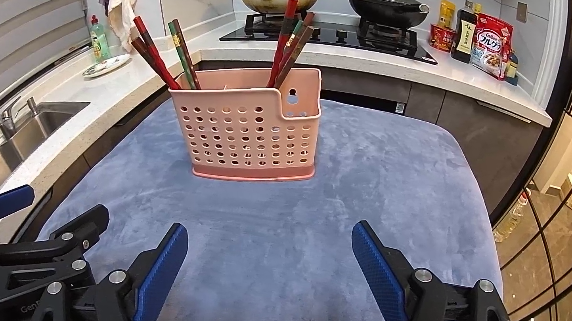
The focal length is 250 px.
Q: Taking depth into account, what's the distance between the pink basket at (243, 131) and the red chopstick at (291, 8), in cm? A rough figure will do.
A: They're about 16 cm apart.
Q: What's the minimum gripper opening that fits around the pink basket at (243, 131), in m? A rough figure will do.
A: That'd be about 0.18 m.
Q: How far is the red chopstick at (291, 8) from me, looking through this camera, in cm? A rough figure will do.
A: Roughly 19 cm.
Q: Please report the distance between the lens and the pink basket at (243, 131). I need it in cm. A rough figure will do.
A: Approximately 30 cm.
